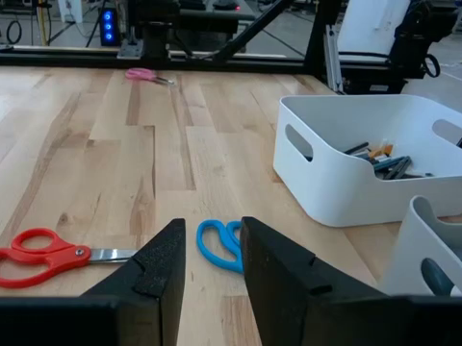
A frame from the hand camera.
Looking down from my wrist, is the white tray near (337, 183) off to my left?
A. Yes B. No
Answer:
B
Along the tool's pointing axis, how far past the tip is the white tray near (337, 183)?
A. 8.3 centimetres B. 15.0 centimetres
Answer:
B
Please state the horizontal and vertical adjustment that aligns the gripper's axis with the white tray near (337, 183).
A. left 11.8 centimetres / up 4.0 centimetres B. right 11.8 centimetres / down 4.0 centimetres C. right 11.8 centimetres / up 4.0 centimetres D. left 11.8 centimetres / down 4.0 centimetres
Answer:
B
